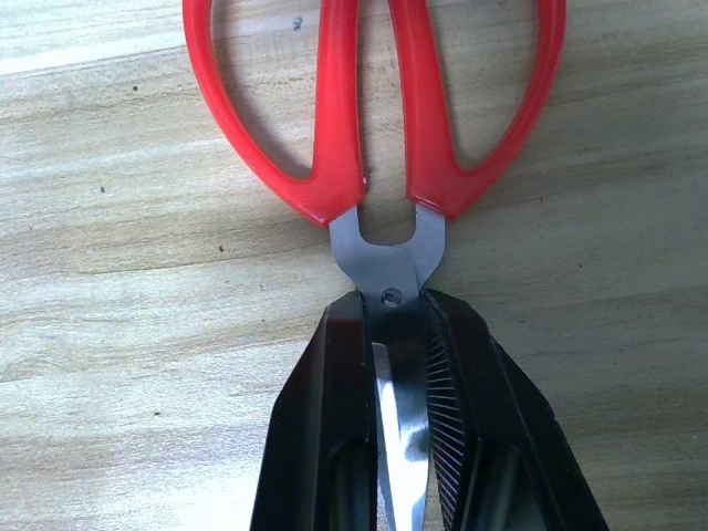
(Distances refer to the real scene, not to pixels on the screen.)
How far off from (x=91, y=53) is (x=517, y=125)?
0.110 metres

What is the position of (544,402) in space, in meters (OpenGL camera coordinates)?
(0.029, -0.021, -0.066)

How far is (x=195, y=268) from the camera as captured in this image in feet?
0.356

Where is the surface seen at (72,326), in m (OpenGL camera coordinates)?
(-0.071, -0.015, -0.110)

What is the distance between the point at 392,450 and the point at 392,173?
0.062m

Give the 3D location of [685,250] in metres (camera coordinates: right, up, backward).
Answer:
(0.079, 0.004, -0.102)

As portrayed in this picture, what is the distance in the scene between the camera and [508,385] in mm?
67

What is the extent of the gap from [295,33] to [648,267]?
104mm

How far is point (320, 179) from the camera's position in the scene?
0.099 metres

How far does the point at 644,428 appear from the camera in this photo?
0.100 meters

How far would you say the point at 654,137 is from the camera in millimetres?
104

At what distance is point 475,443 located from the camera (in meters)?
0.061

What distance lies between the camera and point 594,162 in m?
0.104

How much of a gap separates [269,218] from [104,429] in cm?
6.7

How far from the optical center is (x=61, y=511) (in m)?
0.107

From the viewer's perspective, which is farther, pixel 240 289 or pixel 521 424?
pixel 240 289

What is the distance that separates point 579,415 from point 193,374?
3.66 inches

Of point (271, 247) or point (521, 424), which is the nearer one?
point (521, 424)

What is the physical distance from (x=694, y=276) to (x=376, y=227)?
76 millimetres

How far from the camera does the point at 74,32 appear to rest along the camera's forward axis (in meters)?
0.113

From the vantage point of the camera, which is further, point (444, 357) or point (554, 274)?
point (554, 274)
